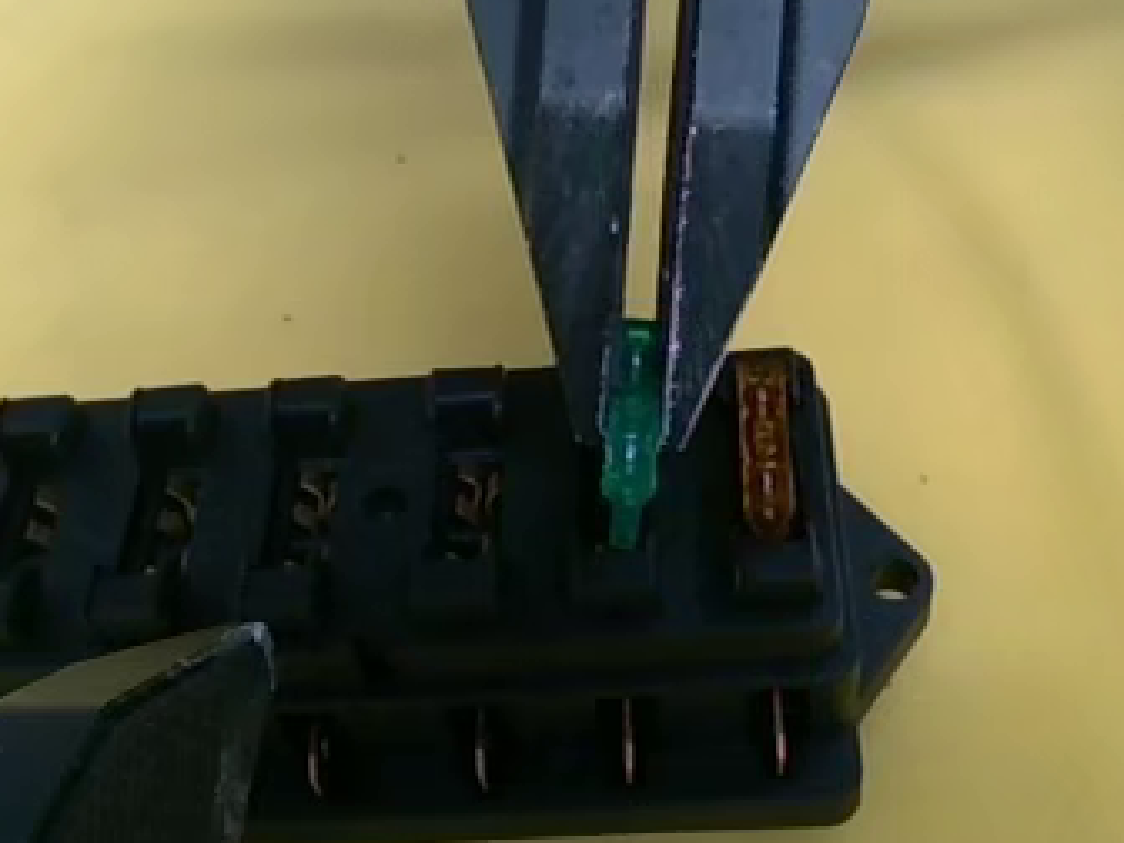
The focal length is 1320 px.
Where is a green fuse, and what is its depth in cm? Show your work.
Location: (627, 463)
Endpoints: (626, 547), (638, 323)
Size in the image = √((638 − 626)² + (547 − 323)²) = 224 px
True size ≈ 2.2 cm
Depth = focal length × true size / size in the image = 1320 × 2.2 / 224 = 13.0 cm
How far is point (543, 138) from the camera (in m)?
0.117
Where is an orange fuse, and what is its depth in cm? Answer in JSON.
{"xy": [764, 449], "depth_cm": 13.2}
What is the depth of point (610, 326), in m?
0.123
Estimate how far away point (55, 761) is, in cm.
7.0
